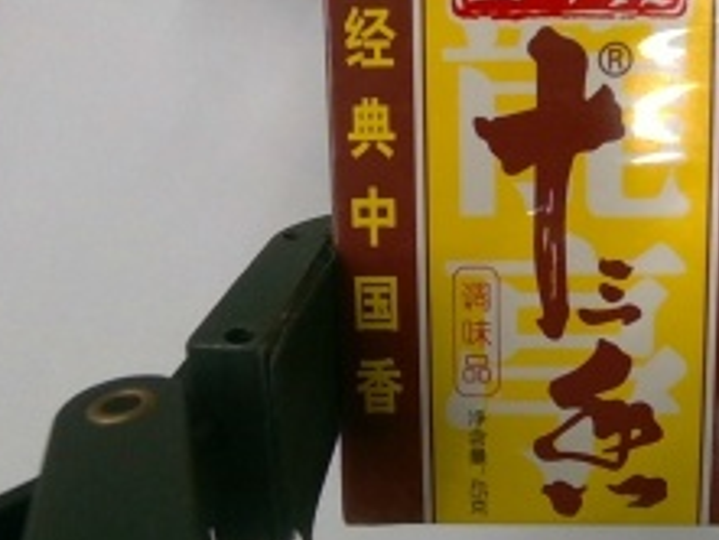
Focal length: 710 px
1. What distance separates the red-and-yellow seasoning box at x=567, y=177 from the camera (cm)? Format: JSON
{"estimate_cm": 7.5}
2. Is the spot at x=63, y=95 further away from the camera than the spot at x=193, y=216? Format: JSON
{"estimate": true}
3. From this vantage point, how far off is the spot at x=138, y=180 (cm)? Format: JSON
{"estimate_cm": 29.2}
4. Distance from the spot at x=193, y=216 to the red-and-yellow seasoning box at x=567, y=177 (cm)? Format: JSON
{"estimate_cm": 21.5}
5. Find the depth of the spot at x=710, y=190. Give it in cm. Format: JSON
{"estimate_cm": 7.2}
